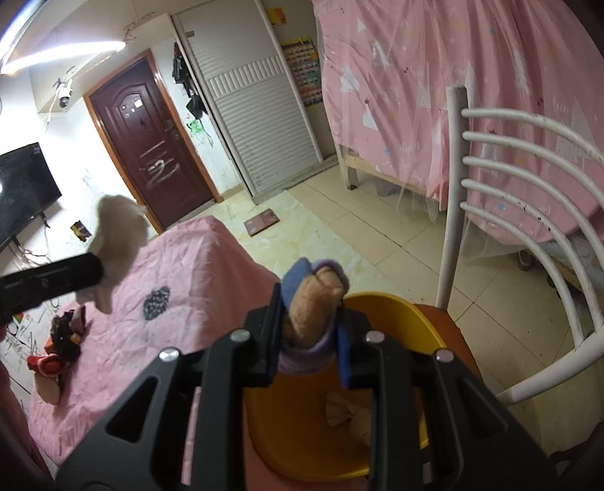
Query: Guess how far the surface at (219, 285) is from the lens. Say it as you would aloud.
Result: Twenty-four centimetres.
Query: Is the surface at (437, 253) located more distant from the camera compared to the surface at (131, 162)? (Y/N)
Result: N.
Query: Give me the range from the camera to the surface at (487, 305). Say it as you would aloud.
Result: Seventy-three centimetres.
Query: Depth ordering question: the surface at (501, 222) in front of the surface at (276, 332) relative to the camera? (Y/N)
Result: N.
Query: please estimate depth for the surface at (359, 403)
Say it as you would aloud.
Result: Thirty-two centimetres.
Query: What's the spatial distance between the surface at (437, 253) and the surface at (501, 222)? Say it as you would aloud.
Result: Ninety-two centimetres.
